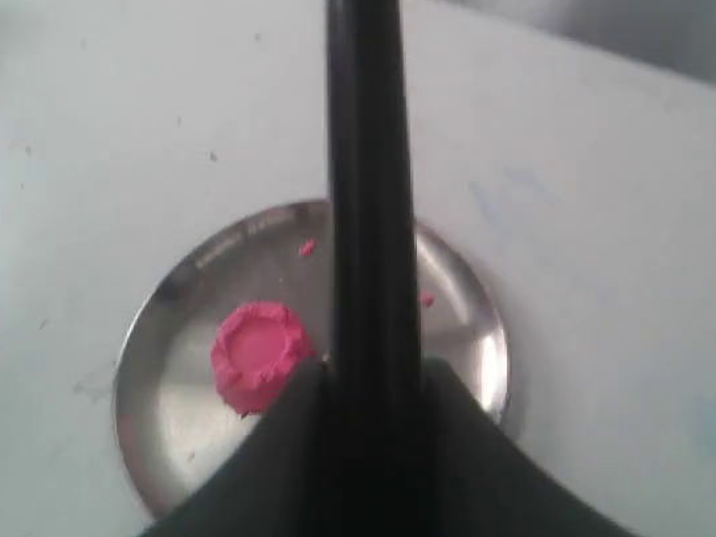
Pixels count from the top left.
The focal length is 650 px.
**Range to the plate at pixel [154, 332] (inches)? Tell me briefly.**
18.1 inches from the camera.

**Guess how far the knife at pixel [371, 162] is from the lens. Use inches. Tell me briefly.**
Depth: 4.2 inches.

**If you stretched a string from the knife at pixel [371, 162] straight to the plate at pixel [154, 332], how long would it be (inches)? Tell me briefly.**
About 15.2 inches, straight-line.

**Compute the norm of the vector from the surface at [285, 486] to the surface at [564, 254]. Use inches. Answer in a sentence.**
It's about 17.3 inches.

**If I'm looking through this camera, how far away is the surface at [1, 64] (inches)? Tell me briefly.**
About 26.6 inches from the camera.

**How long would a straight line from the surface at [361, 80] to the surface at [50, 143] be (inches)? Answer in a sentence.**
My estimate is 22.6 inches.

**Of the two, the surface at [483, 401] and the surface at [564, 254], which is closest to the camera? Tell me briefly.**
The surface at [483, 401], it seems.

